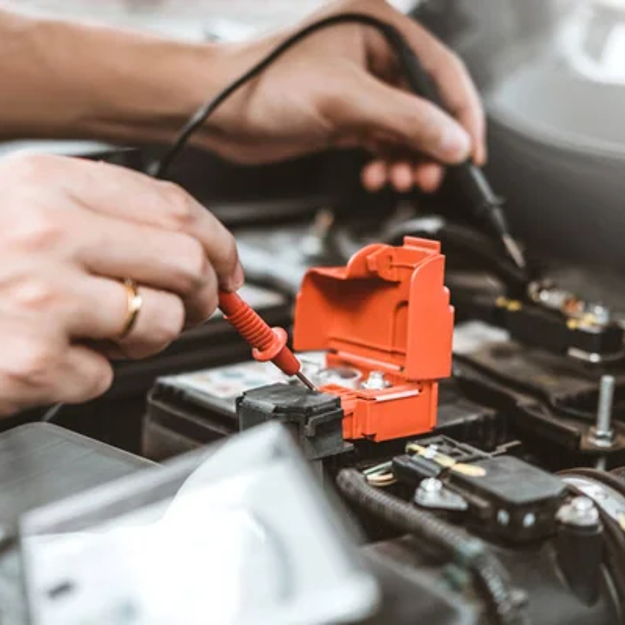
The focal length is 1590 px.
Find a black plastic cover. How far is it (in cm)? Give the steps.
Pixel: (299, 416)
Edges: (242, 396), (350, 447)
Size in the image = √((350 − 242)² + (447 − 396)²) = 119 px
Physical size ≈ 4.6 cm
Distance = focal length × physical size / size in the image = 1590 × 4.6 / 119 = 61.5 cm
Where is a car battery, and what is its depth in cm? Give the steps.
Pixel: (224, 386)
Edges: (149, 405), (502, 417)
Size in the image = √((502 − 149)² + (417 − 405)²) = 353 px
Physical size ≈ 15.4 cm
Distance = focal length × physical size / size in the image = 1590 × 15.4 / 353 = 69.4 cm
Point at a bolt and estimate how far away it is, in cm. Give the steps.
Pixel: (605, 413)
Edges: (602, 446), (608, 375)
Size in the image = √((608 − 602)² + (446 − 375)²) = 71 px
Physical size ≈ 3.1 cm
Distance = focal length × physical size / size in the image = 1590 × 3.1 / 71 = 69.4 cm
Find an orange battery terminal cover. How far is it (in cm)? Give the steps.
Pixel: (383, 335)
Edges: (374, 246), (392, 438)
Size in the image = √((392 − 374)² + (438 − 246)²) = 193 px
Physical size ≈ 7.9 cm
Distance = focal length × physical size / size in the image = 1590 × 7.9 / 193 = 65.1 cm
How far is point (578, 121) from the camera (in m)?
0.92
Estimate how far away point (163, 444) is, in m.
0.71
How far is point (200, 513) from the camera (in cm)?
51.7
